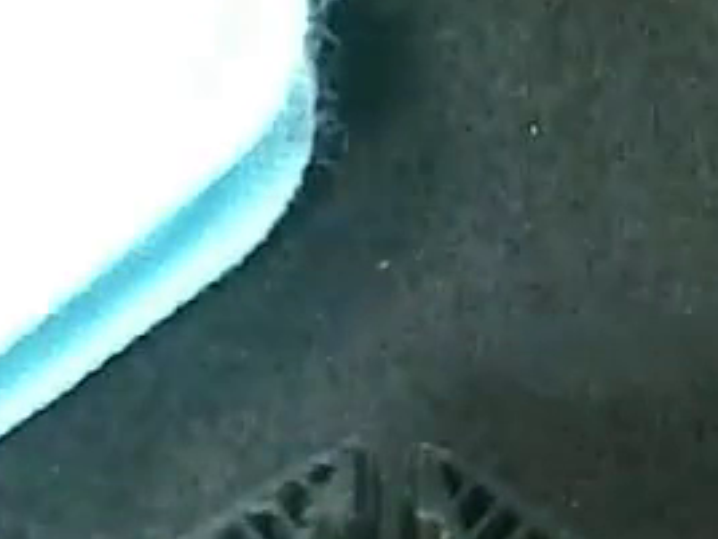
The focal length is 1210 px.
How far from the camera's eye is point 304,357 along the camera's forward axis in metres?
0.144

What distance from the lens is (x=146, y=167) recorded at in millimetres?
144

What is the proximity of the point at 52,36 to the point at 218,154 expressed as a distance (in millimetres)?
25

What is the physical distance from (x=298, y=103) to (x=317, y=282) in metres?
0.022

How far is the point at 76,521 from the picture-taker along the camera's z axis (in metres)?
0.145

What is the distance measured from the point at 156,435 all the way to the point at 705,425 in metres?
0.064

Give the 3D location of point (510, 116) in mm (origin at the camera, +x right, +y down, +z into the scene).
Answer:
(18, -18, 145)

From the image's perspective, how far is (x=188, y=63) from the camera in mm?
147

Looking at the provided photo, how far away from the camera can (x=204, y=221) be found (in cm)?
14.6

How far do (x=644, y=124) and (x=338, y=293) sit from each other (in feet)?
0.137

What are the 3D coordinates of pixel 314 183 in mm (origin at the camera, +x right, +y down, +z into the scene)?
(-5, -10, 146)

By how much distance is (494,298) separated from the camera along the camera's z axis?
0.468 feet

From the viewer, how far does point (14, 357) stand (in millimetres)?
147

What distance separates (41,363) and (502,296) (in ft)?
0.180

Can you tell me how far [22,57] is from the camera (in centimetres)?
14.9

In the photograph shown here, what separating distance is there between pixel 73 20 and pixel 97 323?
0.118 ft

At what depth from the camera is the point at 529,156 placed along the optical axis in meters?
0.144

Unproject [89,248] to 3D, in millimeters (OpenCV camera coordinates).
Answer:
(-31, -2, 145)
